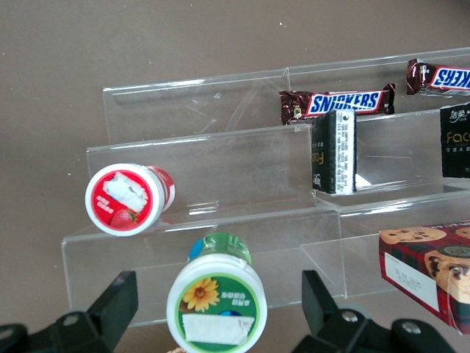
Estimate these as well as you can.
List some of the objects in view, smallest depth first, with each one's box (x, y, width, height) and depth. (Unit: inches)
red cookie box: [379, 221, 91, 113], 6.9 in
clear acrylic display stand: [62, 48, 408, 277], 11.7 in
Snickers chocolate bar: [280, 84, 116, 41], 13.5 in
Snickers chocolate bar: [406, 59, 64, 36], 13.7 in

